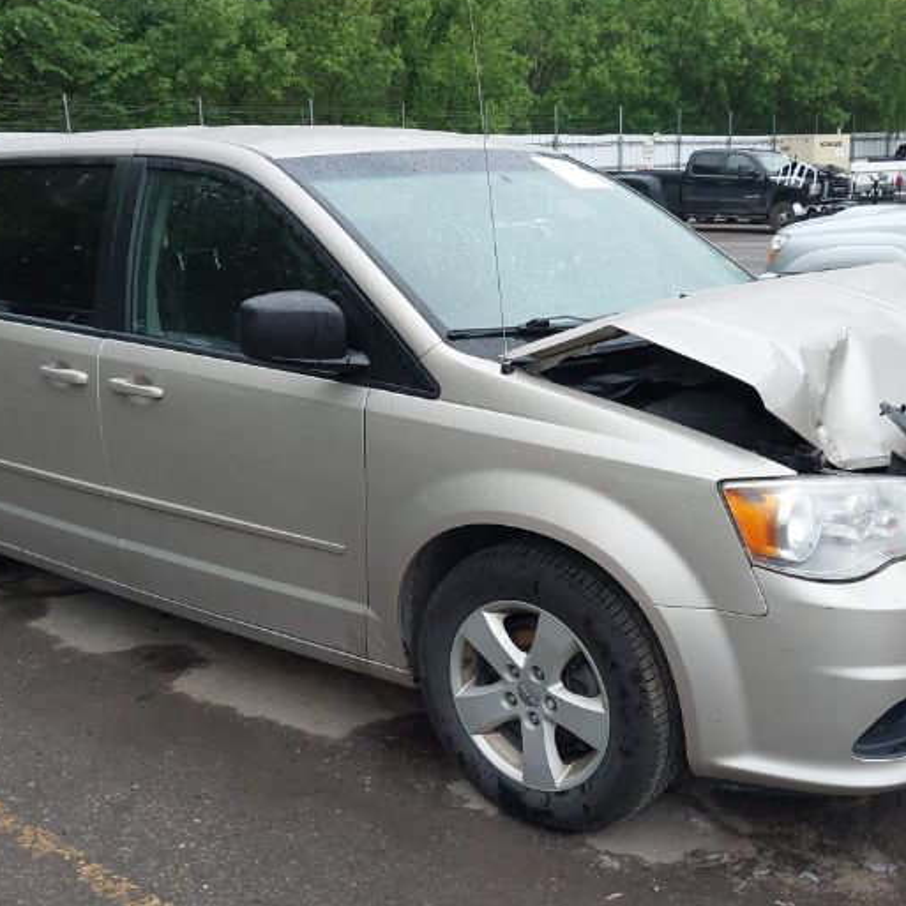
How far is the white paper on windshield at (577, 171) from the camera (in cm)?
447.7
